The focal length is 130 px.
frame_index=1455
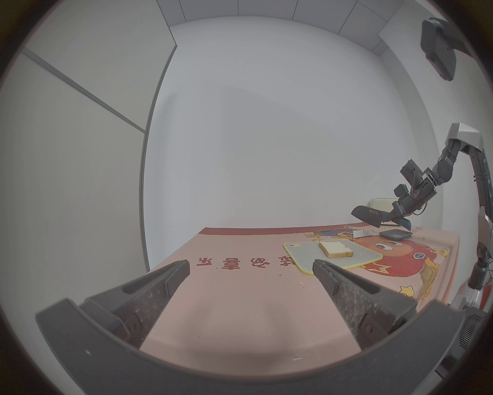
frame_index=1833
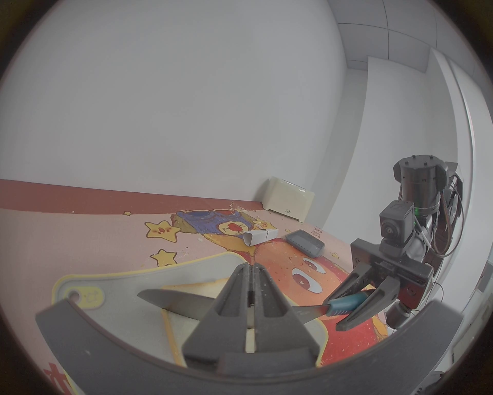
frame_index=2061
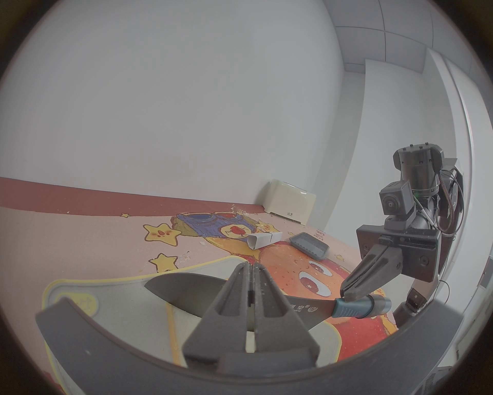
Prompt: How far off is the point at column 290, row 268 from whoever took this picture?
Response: 230mm

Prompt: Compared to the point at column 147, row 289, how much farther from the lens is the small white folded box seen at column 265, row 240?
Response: 180mm

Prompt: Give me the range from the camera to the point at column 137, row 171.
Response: 256mm

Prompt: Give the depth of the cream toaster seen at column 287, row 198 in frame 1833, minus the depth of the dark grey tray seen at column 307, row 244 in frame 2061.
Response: 255mm

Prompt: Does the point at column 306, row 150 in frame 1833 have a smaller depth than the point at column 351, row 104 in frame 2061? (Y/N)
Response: Y

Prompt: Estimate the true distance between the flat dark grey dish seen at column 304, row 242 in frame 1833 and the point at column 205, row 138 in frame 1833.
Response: 422mm

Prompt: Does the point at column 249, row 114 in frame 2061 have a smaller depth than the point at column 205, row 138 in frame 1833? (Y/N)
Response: N

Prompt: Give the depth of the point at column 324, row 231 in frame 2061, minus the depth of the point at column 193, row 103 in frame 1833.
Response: 939mm

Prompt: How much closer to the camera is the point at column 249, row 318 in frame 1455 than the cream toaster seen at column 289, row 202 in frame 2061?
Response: 455mm

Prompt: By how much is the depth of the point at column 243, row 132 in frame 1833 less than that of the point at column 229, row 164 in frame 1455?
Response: 219mm

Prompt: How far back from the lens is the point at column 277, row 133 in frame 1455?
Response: 683mm

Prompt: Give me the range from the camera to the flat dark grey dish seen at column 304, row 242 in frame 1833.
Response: 365mm

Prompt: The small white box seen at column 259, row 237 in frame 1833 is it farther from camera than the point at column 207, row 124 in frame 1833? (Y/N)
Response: N

